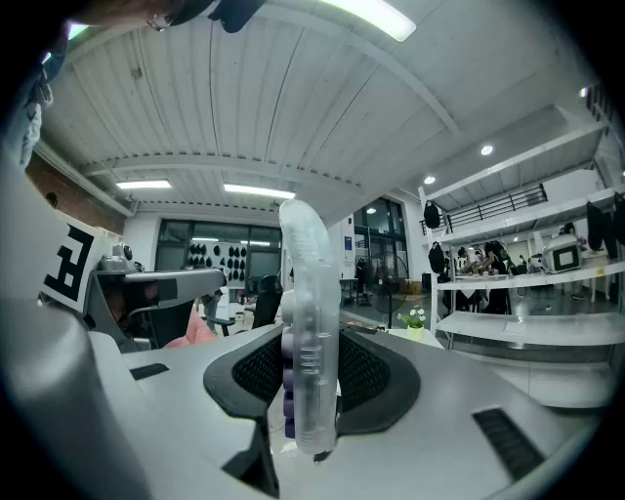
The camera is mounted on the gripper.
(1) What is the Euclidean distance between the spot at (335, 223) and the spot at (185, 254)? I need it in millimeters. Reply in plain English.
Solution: The direct distance between the spot at (335, 223) and the spot at (185, 254) works out to 4178 mm.
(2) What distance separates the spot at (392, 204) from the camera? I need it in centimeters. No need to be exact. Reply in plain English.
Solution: The depth of the spot at (392, 204) is 667 cm.
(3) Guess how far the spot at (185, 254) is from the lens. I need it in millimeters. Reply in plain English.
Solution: The spot at (185, 254) has a depth from the camera of 3144 mm.
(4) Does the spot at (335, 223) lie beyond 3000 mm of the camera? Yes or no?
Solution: yes
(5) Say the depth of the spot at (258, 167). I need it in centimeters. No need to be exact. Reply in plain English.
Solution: The range from the camera to the spot at (258, 167) is 200 cm.
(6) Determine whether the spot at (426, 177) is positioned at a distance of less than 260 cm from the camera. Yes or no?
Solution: no
